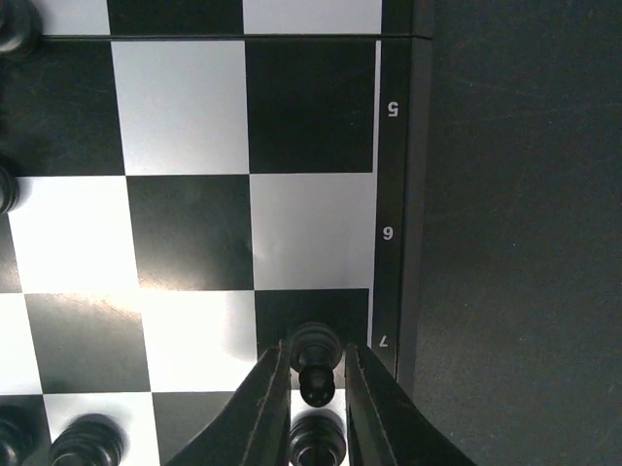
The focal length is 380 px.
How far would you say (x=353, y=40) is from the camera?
9.1cm

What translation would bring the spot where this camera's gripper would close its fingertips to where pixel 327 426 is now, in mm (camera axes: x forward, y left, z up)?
(16, -3, -23)

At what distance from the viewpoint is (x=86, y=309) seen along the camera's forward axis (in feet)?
0.342

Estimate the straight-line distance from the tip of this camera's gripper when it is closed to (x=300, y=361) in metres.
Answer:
0.007

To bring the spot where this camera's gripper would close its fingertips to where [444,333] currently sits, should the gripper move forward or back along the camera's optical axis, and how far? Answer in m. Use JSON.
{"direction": "forward", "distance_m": 0.030}

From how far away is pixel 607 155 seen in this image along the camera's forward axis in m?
0.114

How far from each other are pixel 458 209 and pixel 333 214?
4.3cm

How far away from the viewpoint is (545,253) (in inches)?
4.73

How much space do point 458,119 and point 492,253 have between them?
43 mm

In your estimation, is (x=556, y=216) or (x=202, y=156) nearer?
(x=202, y=156)

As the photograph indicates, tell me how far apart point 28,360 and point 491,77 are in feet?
0.508

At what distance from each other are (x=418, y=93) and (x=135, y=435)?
0.126m

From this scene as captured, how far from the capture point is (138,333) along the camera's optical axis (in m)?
0.106

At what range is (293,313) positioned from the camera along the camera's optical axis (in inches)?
4.17

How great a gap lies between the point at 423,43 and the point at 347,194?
0.041m

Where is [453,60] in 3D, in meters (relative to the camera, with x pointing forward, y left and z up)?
(0.106, -0.041, 0.049)

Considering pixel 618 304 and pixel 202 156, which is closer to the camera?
pixel 202 156

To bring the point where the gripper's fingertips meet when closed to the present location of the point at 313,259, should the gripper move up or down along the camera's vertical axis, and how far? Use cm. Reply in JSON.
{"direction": "up", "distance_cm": 2.6}

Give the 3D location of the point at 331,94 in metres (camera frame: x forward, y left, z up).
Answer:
(0.093, -0.006, 0.034)

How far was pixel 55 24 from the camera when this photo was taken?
3.46 inches

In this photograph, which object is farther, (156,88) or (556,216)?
(556,216)

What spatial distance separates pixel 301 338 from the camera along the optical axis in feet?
0.343

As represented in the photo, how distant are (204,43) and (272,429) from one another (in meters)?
0.085

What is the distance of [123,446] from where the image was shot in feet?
0.376

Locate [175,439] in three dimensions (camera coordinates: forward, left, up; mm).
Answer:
(114, 40, -62)
